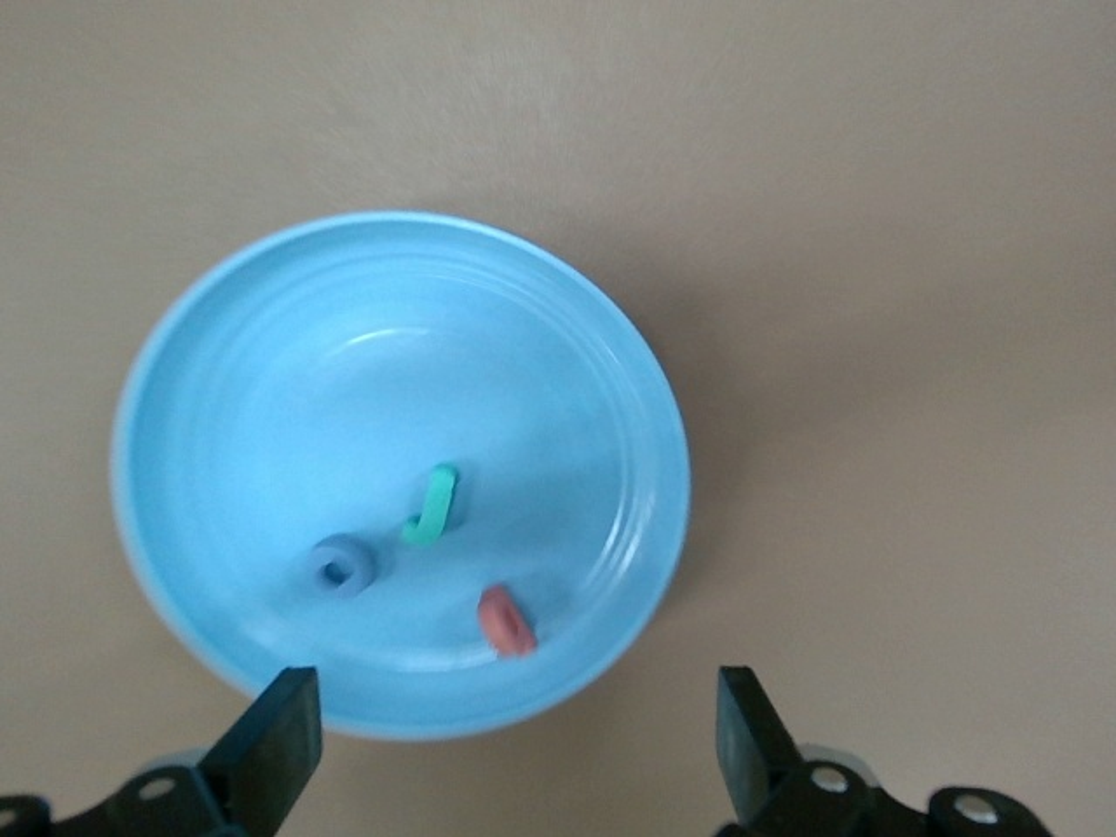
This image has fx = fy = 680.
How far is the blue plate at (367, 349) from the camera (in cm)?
23.5
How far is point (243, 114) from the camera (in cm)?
22.2
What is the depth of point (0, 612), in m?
0.26
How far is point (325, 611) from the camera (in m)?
0.27
